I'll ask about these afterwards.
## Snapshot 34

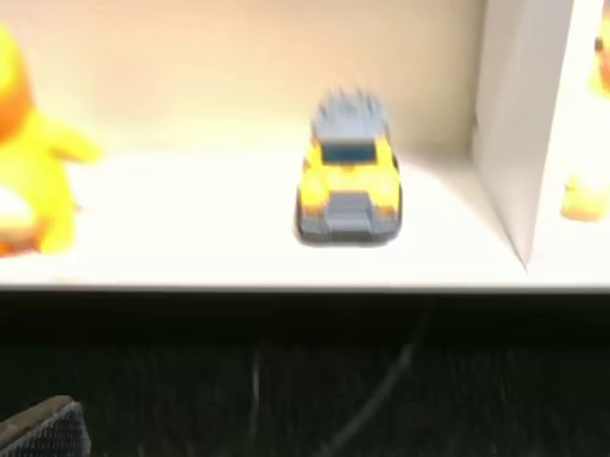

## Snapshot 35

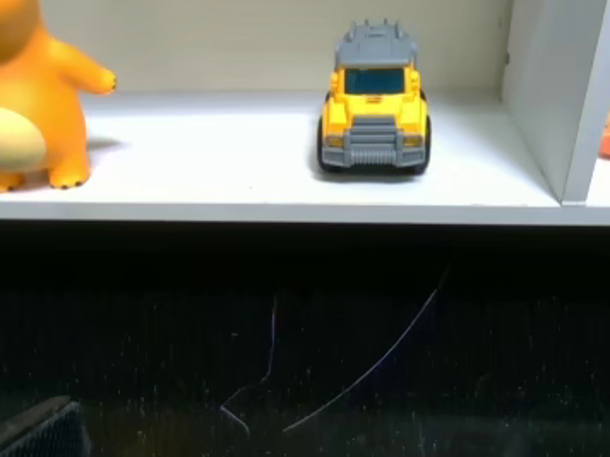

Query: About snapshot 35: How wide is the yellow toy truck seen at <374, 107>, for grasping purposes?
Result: 5.4 cm
